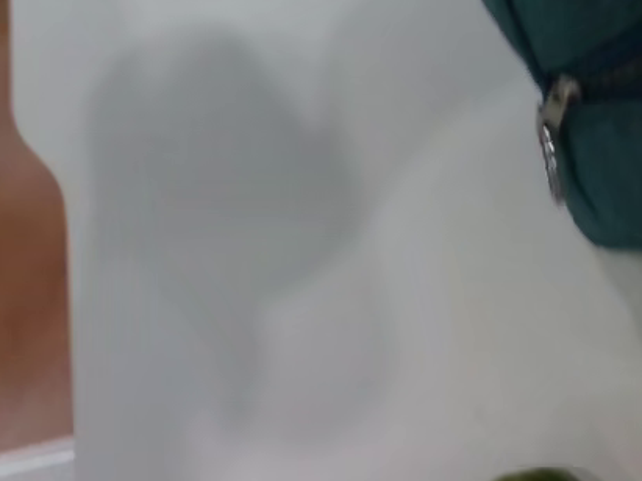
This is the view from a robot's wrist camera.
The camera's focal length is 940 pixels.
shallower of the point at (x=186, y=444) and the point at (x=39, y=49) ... The point at (x=186, y=444).
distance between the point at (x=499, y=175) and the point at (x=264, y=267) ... 0.093m.
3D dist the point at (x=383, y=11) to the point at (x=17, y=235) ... 1.120m.
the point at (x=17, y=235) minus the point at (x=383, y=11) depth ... 1.010m.
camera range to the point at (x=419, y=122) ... 0.363m.
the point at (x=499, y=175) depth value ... 0.346m.
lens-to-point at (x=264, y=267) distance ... 0.360m.
